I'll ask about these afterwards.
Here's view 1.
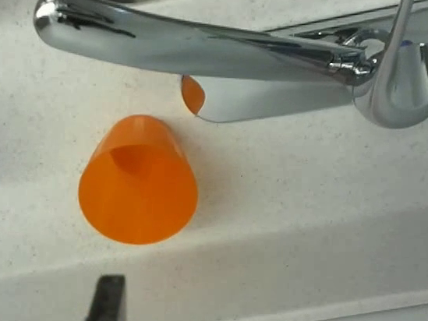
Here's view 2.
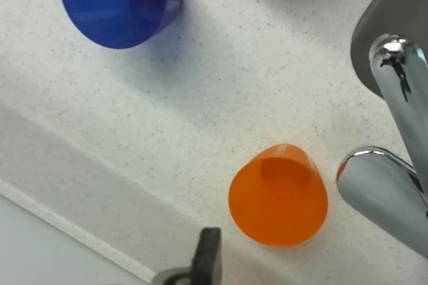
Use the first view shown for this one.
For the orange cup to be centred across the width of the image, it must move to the right.
